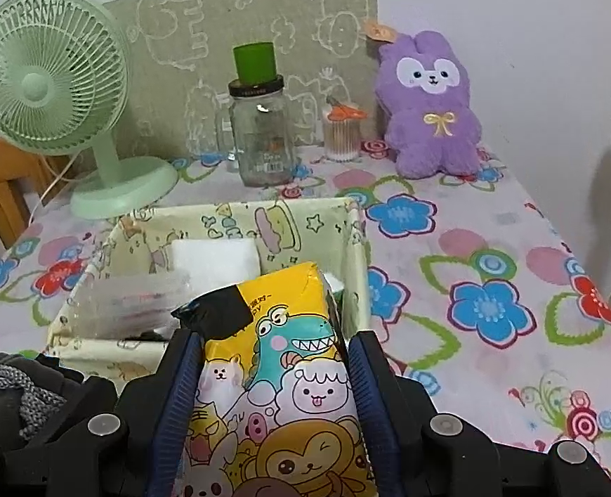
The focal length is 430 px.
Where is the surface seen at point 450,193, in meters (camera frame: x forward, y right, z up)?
(0.522, 0.183, 0.067)

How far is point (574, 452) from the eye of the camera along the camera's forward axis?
0.221ft

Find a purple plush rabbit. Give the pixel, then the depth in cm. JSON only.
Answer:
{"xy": [429, 106], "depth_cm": 53.3}

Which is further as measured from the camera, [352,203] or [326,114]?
[326,114]

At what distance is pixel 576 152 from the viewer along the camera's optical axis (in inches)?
27.34

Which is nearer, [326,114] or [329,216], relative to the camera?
[329,216]

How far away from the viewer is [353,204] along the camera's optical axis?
1.074ft

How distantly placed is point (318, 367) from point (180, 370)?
34mm

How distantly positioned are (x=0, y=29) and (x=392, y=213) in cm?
51.5

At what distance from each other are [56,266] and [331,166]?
1.302 feet

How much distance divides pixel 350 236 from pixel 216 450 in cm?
21.6

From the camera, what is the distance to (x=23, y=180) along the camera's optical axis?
0.706 metres

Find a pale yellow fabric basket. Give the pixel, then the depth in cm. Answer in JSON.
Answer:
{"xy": [351, 243], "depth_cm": 29.4}

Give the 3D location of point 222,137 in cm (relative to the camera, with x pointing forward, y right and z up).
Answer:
(68.9, -13.5, 18.3)

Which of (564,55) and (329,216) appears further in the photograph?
(564,55)

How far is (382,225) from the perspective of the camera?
0.478 meters

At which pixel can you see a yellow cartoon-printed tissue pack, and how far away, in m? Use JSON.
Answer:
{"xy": [277, 405], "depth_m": 0.099}

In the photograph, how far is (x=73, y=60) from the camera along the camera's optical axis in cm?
39.7

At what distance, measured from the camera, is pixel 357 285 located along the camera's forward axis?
25.2 cm

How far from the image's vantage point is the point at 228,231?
348mm
